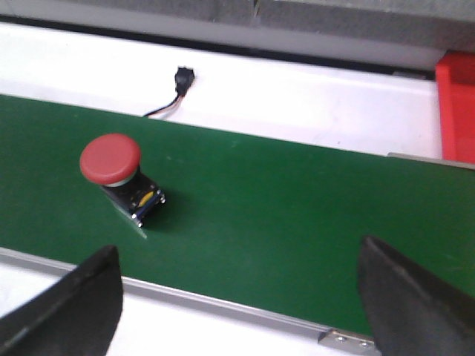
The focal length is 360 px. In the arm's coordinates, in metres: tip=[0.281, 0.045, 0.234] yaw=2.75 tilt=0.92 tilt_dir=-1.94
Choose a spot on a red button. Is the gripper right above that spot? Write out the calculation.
Red button: pixel (109, 159)
Where the gripper would land: (253, 351)
Gap right in the image ≈ -0.082 m
Gap up in the image ≈ 0.089 m
Image right, in the arm's axes = (cos(yaw), sin(yaw)) = (cos(2.75), sin(2.75)) = (-0.924, 0.382)
Image up, in the arm's axes = (-sin(yaw), cos(yaw)) = (-0.382, -0.924)
Move = gap right × image right + gap up × image up = -0.082 × (-0.924, 0.382) + 0.089 × (-0.382, -0.924) = (0.042, -0.114) m
New position = tip + move = (0.281, 0.045) + (0.042, -0.114) = (0.323, -0.069) m
Distance to move = √(0.042² + (-0.114)²) = 0.121 m
Lined up (within 0.02 m)? 0.121 ≥ 0.02, so no
